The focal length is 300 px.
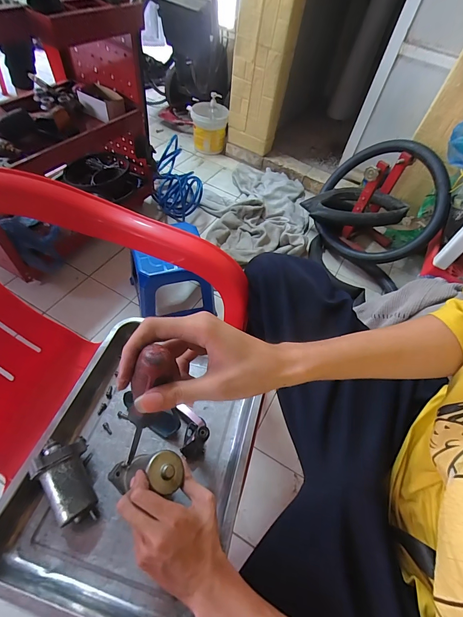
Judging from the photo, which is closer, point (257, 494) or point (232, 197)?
point (257, 494)

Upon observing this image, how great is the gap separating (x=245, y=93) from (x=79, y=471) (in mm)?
1820

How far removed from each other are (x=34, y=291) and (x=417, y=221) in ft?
4.795

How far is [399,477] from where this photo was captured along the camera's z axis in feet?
1.253

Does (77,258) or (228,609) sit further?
(77,258)

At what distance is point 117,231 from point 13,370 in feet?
0.902

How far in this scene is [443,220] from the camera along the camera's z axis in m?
1.147

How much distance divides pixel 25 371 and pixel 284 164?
5.481ft

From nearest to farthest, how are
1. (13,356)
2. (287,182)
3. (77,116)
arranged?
(13,356) → (77,116) → (287,182)

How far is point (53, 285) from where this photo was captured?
113.8cm

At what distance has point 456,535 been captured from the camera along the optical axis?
248 mm

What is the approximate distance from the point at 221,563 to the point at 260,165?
6.015 feet

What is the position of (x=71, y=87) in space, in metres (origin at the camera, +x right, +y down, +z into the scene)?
(-0.635, -0.879, 1.201)

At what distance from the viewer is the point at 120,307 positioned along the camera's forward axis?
111.0 cm

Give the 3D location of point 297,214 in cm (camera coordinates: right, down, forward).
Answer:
(33.1, -47.5, 152.4)

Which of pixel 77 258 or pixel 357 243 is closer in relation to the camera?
pixel 77 258

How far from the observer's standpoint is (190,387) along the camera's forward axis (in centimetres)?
23.4

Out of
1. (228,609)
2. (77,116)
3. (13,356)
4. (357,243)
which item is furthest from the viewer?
(357,243)

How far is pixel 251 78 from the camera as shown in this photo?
1.531 metres

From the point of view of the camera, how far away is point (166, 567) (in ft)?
0.988

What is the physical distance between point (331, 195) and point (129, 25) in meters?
0.950

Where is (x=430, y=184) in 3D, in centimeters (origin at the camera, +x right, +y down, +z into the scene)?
(89.8, -56.1, 136.8)

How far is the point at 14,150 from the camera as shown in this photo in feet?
3.048
